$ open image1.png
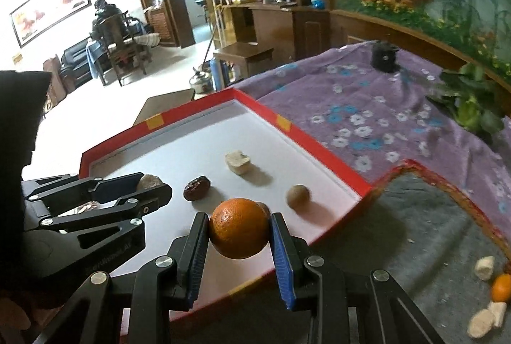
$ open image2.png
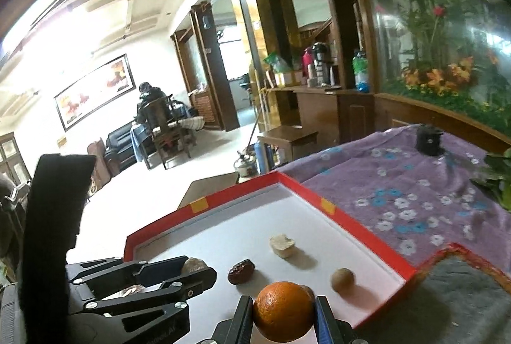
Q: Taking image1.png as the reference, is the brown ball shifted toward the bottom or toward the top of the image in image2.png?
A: toward the bottom
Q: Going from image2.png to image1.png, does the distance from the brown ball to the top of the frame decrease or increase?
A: decrease
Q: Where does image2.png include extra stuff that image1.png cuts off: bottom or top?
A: top
